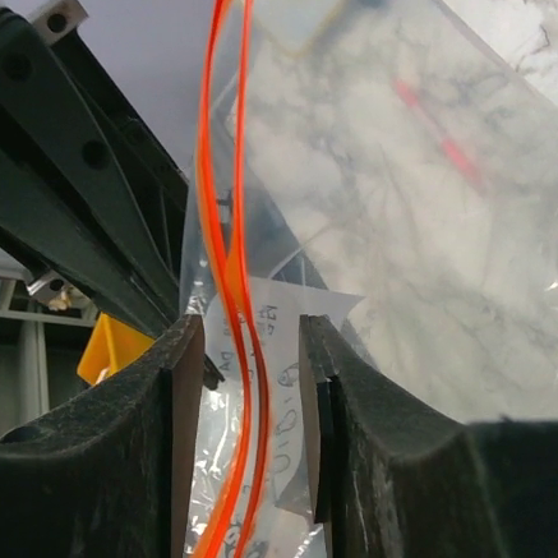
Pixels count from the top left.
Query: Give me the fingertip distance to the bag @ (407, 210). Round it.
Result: 0.30 m
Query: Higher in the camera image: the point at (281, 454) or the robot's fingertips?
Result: the robot's fingertips
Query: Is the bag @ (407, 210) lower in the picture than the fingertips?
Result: no
